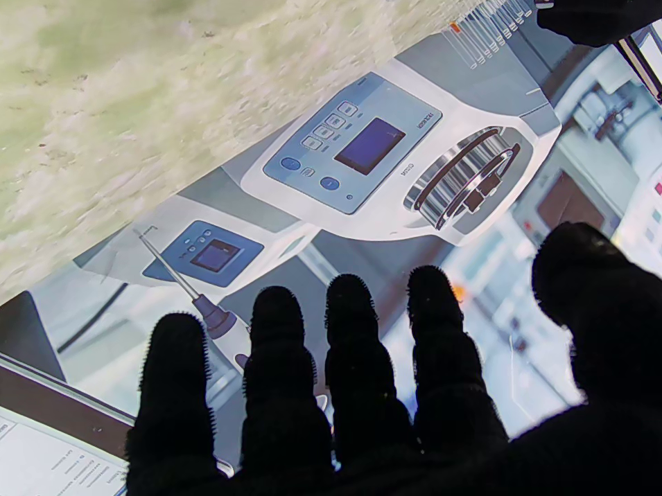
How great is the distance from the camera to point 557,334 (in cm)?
70.1

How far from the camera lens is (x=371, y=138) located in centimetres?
69.0

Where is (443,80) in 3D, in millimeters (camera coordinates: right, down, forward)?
(241, -357, 787)

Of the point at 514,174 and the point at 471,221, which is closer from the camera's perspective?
the point at 471,221

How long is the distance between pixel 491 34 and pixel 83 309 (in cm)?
99.7

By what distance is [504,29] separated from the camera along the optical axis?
0.91 metres

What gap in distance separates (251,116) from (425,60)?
50.4 centimetres

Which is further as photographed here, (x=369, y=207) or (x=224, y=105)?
(x=369, y=207)

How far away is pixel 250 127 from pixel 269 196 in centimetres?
13.4

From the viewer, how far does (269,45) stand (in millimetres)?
336

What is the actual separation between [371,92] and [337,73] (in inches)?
7.67

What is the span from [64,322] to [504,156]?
81.2 cm

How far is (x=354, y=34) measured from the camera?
45.7 centimetres

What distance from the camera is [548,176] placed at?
32.06 inches

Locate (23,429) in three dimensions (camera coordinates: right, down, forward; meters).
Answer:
(-0.352, 0.210, 0.471)

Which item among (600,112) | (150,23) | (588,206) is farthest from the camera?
(600,112)

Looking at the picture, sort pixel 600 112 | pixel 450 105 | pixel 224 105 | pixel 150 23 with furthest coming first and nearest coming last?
1. pixel 600 112
2. pixel 450 105
3. pixel 224 105
4. pixel 150 23

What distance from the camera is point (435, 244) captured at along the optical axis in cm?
67.0

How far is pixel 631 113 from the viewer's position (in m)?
0.97

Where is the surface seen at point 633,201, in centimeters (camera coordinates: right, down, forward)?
(78.1, -12.0, 89.5)

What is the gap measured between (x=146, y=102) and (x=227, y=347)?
1.156 feet

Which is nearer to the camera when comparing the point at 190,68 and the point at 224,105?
the point at 190,68

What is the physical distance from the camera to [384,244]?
0.64m
